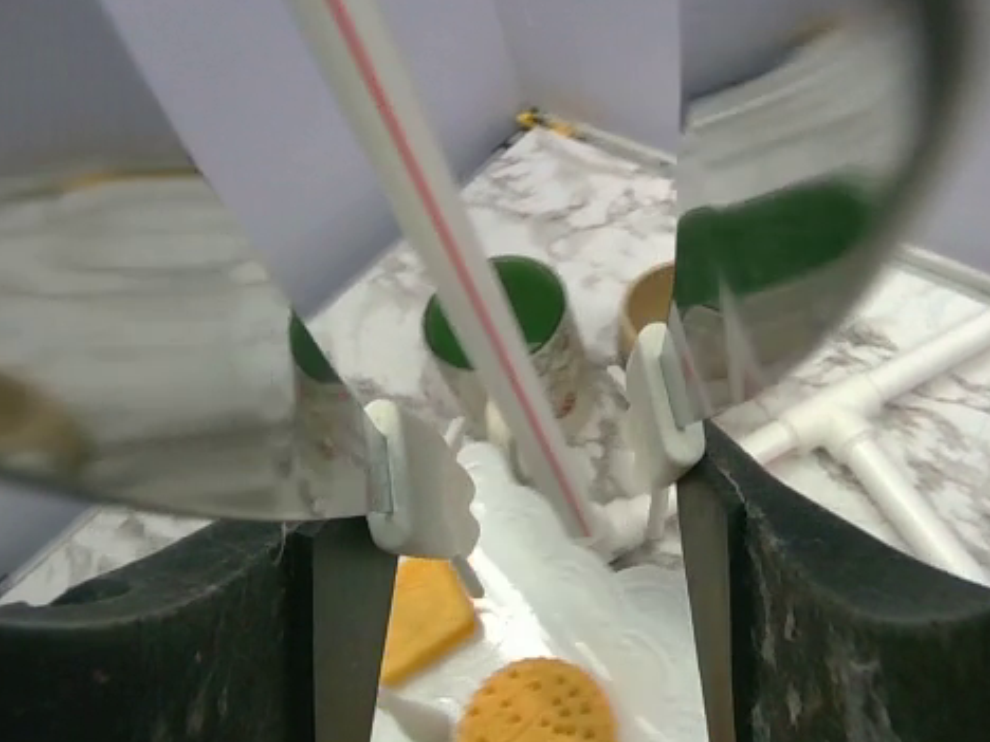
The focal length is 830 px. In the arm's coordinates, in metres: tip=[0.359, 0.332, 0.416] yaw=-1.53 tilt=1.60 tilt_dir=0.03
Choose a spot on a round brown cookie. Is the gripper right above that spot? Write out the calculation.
Round brown cookie: pixel (536, 730)
Where the gripper would land: (648, 684)
Offset right in the image ~ -0.034 m
Offset up in the image ~ -0.012 m
Image right, in the arm's axes = (cos(yaw), sin(yaw)) = (cos(-1.53), sin(-1.53)) = (0.041, -0.999)
Image up, in the arm's axes = (-sin(yaw), cos(yaw)) = (0.999, 0.041)
Move = offset right * image right + offset up * image up = -0.034 * (0.041, -0.999) + (-0.012) * (0.999, 0.041) = (-0.013, 0.033) m
Goal = tip + move = (0.359, 0.332) + (-0.013, 0.033) = (0.346, 0.365) m
Distance to move = sqrt((-0.013)**2 + 0.033**2) = 0.035 m
Lined up (within 0.02 m)? 0.035 >= 0.02, so no
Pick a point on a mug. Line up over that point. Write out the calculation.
Mug: pixel (536, 290)
Where the gripper would land: (648, 684)
Offset right in the image ~ -0.081 m
Offset up in the image ~ 0.324 m
Image right, in the arm's axes = (cos(yaw), sin(yaw)) = (cos(-1.53), sin(-1.53)) = (0.041, -0.999)
Image up, in the arm's axes = (-sin(yaw), cos(yaw)) = (0.999, 0.041)
Move = offset right * image right + offset up * image up = -0.081 * (0.041, -0.999) + 0.324 * (0.999, 0.041) = (0.320, 0.094) m
Goal = tip + move = (0.359, 0.332) + (0.320, 0.094) = (0.679, 0.426) m
Distance to move = sqrt(0.320**2 + 0.094**2) = 0.334 m
Lined up before the move (within 0.02 m)? 0.334 >= 0.02, so no
